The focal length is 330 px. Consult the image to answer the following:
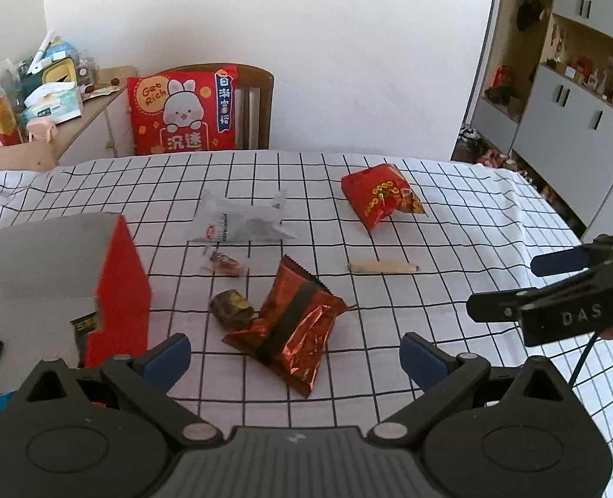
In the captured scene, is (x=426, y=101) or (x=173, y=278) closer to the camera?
(x=173, y=278)

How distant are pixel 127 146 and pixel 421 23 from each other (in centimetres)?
107.1

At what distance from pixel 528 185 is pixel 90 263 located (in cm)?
77.8

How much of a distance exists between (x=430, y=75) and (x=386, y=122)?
0.870 ft

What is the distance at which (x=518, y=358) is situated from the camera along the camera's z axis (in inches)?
11.34

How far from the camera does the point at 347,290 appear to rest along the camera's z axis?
343 millimetres

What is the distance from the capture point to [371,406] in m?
0.253

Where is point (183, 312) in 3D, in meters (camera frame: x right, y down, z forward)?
(-0.123, 0.063, 0.305)

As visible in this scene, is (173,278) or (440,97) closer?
(173,278)

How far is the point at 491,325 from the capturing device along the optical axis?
0.321 meters

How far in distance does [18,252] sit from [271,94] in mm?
890

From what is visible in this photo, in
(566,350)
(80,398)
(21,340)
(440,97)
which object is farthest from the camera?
(440,97)

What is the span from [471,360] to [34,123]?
0.806 metres

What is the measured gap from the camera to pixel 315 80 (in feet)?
3.356

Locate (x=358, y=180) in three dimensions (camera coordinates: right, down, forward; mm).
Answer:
(70, -91, 424)

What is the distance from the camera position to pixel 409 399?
0.848 ft

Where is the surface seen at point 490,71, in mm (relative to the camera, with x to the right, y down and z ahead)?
(1708, -1650, 2321)

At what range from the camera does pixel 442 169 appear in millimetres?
563

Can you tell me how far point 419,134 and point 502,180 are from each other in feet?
2.429

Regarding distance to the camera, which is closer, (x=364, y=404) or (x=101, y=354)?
(x=101, y=354)

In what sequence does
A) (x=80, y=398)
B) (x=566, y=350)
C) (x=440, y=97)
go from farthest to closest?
(x=440, y=97) > (x=566, y=350) > (x=80, y=398)

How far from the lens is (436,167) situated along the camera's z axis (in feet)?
1.839

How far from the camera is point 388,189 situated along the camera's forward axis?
39.3 cm
